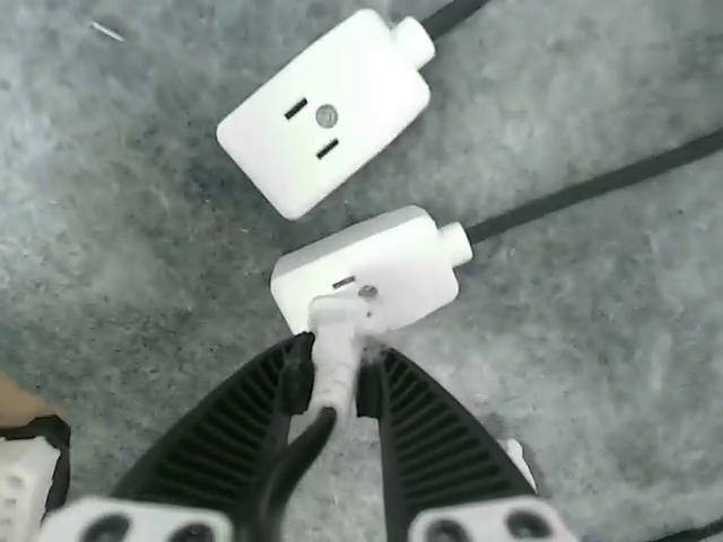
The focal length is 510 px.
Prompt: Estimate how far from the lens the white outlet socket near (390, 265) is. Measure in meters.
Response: 0.142

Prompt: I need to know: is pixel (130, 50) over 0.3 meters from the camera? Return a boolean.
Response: false

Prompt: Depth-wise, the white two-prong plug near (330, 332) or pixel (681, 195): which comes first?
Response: white two-prong plug near (330, 332)

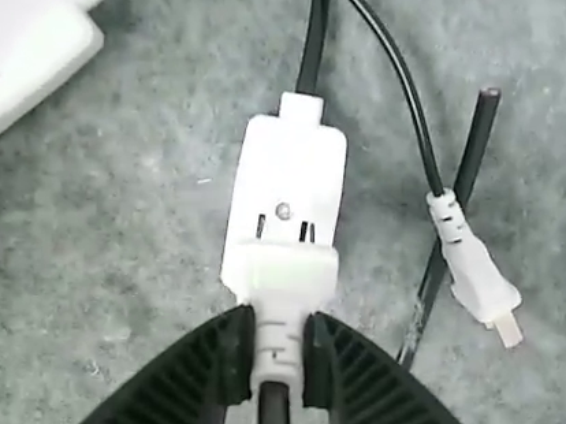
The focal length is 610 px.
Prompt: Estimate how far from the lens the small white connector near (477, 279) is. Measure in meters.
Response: 0.174

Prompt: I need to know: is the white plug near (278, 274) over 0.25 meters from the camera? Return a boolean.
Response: false

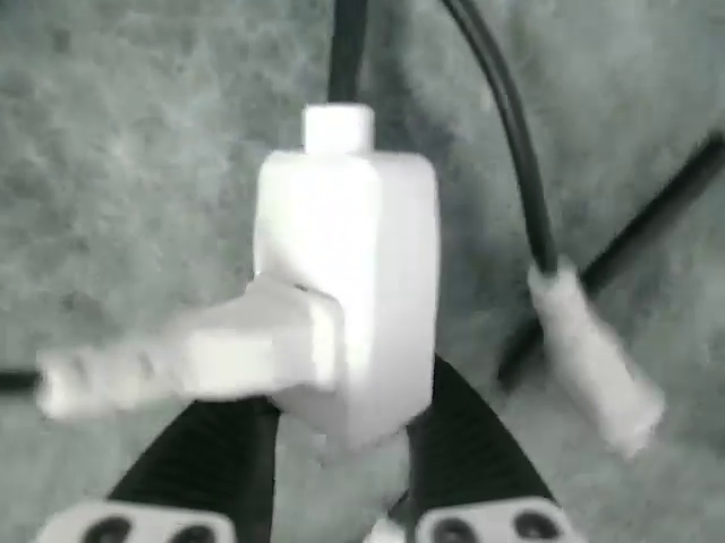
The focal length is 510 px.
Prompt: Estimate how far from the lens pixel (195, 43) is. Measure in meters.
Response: 0.086

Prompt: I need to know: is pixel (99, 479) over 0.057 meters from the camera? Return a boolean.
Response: true

